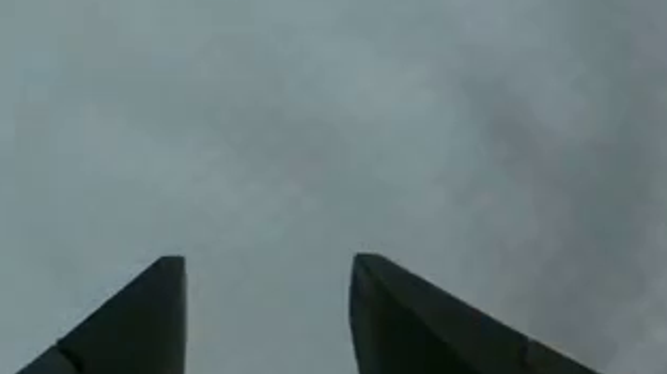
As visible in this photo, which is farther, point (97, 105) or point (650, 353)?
point (97, 105)

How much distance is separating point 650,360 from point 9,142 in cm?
18.7

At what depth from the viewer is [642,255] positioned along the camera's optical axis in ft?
0.61

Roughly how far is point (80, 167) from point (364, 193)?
86 mm

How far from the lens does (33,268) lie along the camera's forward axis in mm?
200

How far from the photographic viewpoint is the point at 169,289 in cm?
9.0

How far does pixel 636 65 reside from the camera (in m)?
0.19

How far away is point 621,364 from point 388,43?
0.10 metres

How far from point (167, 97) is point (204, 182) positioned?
0.03 m

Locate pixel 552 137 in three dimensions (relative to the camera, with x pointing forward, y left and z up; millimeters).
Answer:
(192, -55, 13)

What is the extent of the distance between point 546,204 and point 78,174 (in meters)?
0.13

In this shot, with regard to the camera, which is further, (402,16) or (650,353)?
(402,16)

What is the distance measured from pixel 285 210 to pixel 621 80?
0.305 feet

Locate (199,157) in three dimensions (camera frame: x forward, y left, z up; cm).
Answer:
(20.0, 3.9, 0.9)

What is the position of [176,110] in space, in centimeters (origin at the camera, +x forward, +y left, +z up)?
(20.3, 4.7, 2.3)

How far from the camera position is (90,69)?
208mm

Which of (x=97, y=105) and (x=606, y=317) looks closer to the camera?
(x=606, y=317)

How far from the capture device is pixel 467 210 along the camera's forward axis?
7.51 inches

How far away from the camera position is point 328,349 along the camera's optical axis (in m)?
0.19

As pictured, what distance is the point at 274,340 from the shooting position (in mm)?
190

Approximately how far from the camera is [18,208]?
0.20 m
